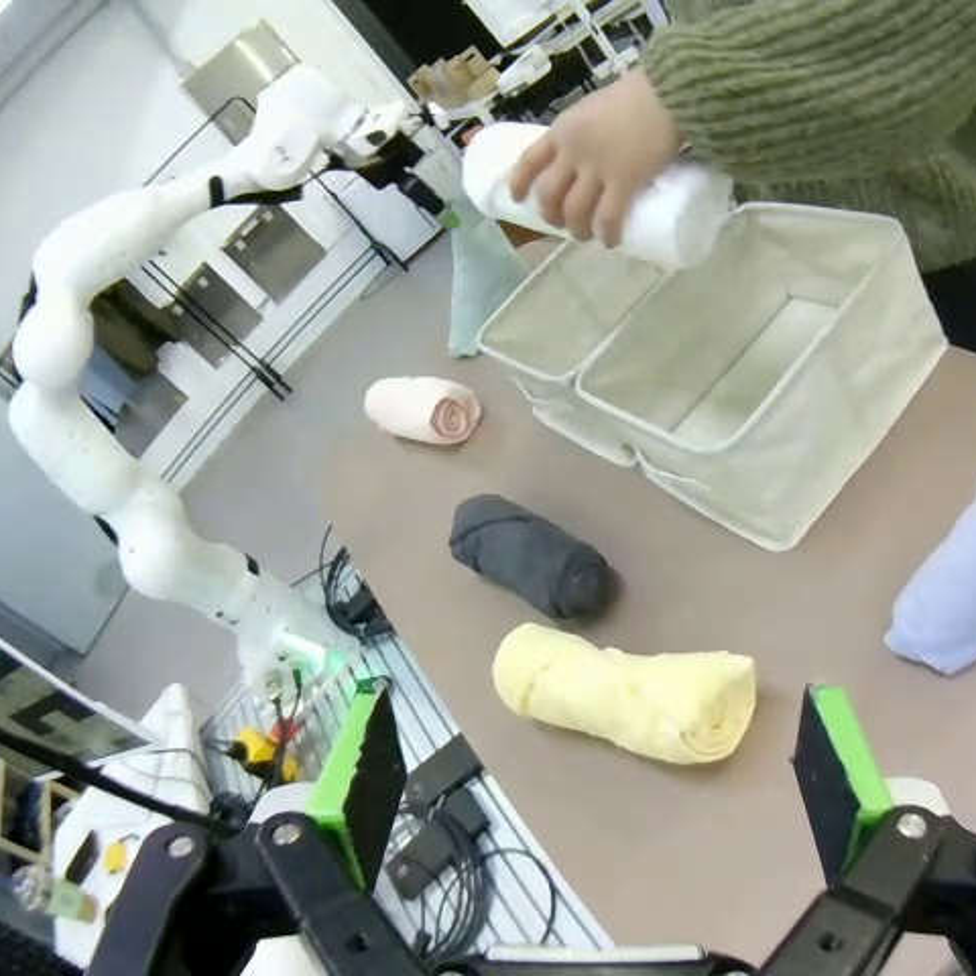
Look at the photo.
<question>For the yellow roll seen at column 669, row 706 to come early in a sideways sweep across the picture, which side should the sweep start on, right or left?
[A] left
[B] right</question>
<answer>B</answer>
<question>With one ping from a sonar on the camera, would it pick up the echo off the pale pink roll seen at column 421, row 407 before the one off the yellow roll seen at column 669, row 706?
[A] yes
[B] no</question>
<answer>B</answer>
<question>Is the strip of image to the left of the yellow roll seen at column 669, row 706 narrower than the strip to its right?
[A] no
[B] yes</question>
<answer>A</answer>
